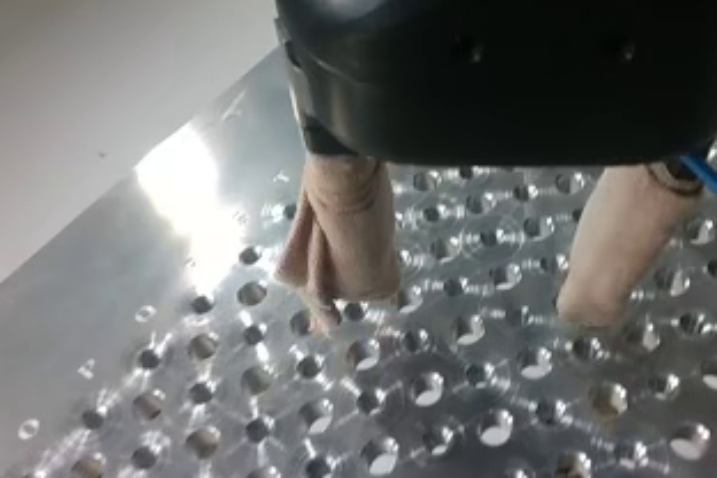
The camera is sixteen centimetres above the tabletop.
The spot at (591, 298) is three centimetres above the tabletop.
